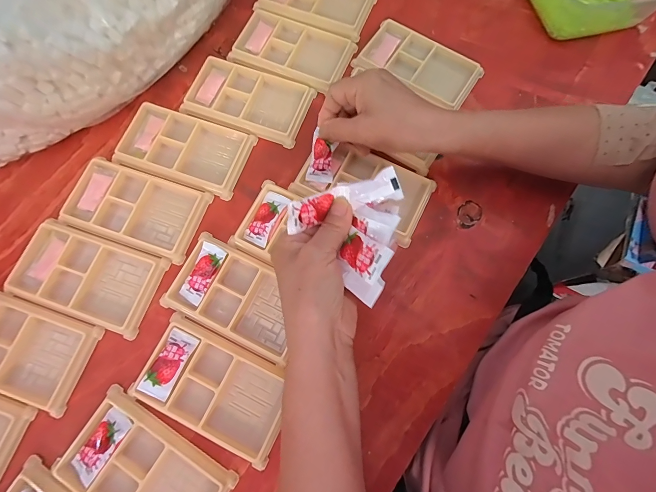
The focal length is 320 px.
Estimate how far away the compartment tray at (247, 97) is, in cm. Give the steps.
Endpoints: (193, 81), (304, 119)
Actual size ~ 13.5 cm
Size in the image = sqrt((304 - 193)**2 + (119 - 81)**2) = 117 px
Distance = focal length * actual size / size in the image = 320 * 13.5 / 117 = 36.9 cm
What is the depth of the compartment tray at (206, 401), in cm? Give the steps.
Endpoints: (149, 357), (278, 433)
Actual size ~ 13.3 cm
Size in the image = sqrt((278 - 149)**2 + (433 - 357)**2) = 150 px
Distance = focal length * actual size / size in the image = 320 * 13.3 / 150 = 28.4 cm
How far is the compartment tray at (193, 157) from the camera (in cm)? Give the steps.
Endpoints: (126, 130), (242, 170)
Actual size ~ 13.4 cm
Size in the image = sqrt((242 - 126)**2 + (170 - 130)**2) = 123 px
Distance = focal length * actual size / size in the image = 320 * 13.4 / 123 = 34.9 cm
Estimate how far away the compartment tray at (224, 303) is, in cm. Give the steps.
Endpoints: (162, 296), (285, 358)
Actual size ~ 13.2 cm
Size in the image = sqrt((285 - 162)**2 + (358 - 296)**2) = 138 px
Distance = focal length * actual size / size in the image = 320 * 13.2 / 138 = 30.6 cm
